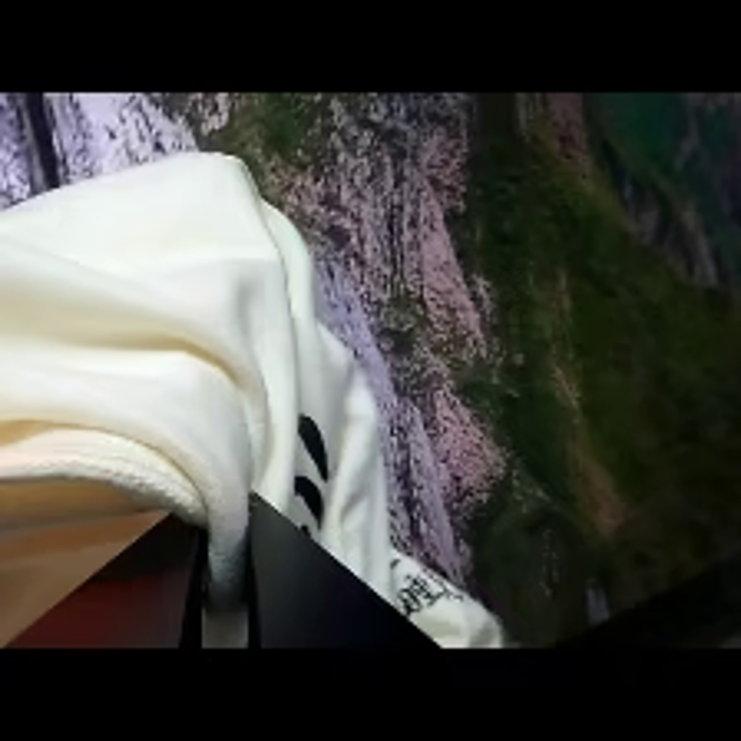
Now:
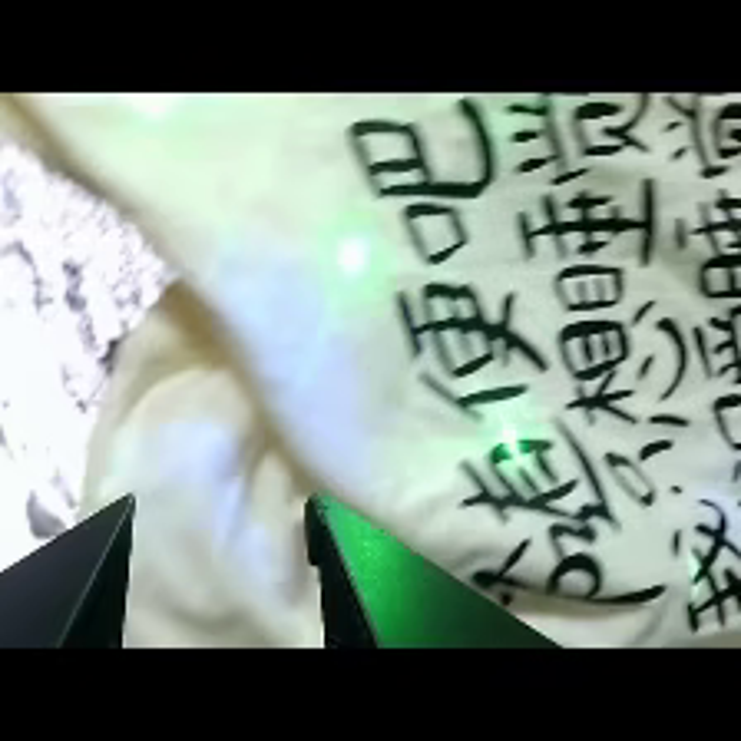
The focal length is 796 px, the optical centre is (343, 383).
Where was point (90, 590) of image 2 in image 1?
on the gripper
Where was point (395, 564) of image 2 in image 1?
on the gripper
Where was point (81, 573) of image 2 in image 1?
on the gripper
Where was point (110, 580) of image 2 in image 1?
on the gripper
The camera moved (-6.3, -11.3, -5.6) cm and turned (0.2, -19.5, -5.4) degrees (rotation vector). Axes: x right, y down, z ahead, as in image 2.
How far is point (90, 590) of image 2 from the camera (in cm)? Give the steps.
Same point in image 1: it moves with the camera, so can't triangulate
Estimated depth ≈ 12.4 cm
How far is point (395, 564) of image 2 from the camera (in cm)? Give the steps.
Same point in image 1: it moves with the camera, so can't triangulate
Estimated depth ≈ 12.7 cm
